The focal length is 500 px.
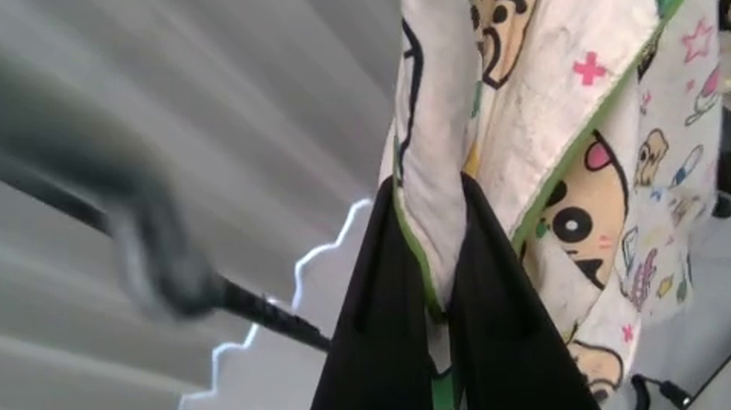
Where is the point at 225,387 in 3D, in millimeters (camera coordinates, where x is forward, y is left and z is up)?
(1511, 419, -550)

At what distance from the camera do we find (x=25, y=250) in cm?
109.7

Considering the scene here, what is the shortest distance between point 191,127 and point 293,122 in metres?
0.259

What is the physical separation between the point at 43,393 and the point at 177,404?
0.383m

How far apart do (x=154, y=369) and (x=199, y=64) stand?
866mm

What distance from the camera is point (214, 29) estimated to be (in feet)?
3.567

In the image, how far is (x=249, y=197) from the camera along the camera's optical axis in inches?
53.32

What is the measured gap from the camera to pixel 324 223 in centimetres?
153.6

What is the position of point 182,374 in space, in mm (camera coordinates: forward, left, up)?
(1483, 537, -499)

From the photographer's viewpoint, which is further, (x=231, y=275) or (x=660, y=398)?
(x=231, y=275)

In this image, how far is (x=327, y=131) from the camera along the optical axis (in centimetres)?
137.3

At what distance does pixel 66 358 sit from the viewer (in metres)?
1.260

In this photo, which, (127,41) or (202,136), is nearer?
(127,41)

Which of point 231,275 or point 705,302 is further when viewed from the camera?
point 231,275

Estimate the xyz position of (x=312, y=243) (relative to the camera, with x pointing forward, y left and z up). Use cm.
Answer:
(155.5, 16.3, -11.8)

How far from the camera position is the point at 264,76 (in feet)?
3.943

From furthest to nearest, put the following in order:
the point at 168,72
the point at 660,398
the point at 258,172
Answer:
the point at 258,172
the point at 168,72
the point at 660,398

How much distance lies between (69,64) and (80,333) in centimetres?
66.5

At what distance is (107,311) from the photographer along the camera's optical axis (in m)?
1.276

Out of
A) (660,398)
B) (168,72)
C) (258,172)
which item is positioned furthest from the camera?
(258,172)

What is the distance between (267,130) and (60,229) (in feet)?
1.702

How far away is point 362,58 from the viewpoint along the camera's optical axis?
1309 mm

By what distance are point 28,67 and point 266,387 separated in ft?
3.235
